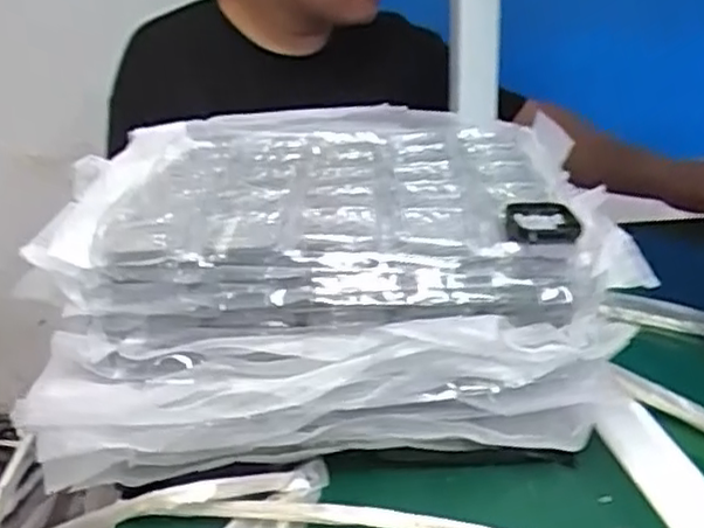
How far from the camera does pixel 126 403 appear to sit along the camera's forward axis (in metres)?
0.435

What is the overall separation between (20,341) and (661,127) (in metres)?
1.267

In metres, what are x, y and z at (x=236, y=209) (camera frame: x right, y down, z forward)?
(-0.073, -0.034, 0.488)

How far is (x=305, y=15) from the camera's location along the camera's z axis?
1064 millimetres

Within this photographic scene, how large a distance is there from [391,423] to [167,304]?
0.481 ft

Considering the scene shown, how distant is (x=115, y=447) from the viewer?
42.6cm

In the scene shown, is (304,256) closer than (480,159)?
Yes

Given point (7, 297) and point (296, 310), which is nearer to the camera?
point (296, 310)

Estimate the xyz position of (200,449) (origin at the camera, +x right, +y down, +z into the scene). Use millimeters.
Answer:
(-87, 107, 444)

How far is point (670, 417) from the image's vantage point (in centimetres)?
50.1

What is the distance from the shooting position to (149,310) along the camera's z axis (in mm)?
436

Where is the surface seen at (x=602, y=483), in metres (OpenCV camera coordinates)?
(0.144, 0.126, 0.444)

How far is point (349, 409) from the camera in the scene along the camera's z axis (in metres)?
0.445

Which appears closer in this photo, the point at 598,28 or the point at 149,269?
the point at 149,269

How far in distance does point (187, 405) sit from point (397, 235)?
15.2 cm

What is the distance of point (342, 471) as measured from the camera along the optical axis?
18.30 inches

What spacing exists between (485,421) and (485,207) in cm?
13.2

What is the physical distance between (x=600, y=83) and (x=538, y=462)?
79.2 centimetres

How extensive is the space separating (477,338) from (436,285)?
4.0 centimetres

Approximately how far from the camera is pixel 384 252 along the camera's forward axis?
1.406ft

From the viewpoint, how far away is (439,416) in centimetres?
45.3

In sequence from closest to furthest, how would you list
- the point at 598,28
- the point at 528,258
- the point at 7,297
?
the point at 528,258
the point at 598,28
the point at 7,297

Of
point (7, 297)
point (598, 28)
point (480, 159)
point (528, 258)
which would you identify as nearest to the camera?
point (528, 258)
